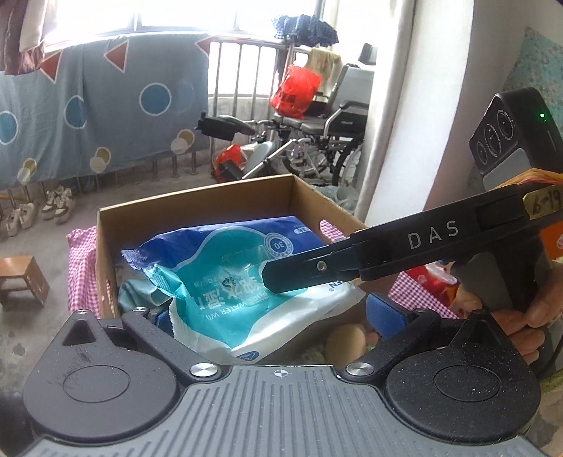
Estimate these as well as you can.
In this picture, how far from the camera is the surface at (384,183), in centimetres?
114.0 centimetres.
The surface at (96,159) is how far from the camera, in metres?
1.315 metres.
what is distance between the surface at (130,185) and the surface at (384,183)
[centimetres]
155.8 centimetres.
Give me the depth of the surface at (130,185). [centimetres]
156.3 centimetres.
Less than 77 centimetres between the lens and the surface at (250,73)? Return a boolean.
False
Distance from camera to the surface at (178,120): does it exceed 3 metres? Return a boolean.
False
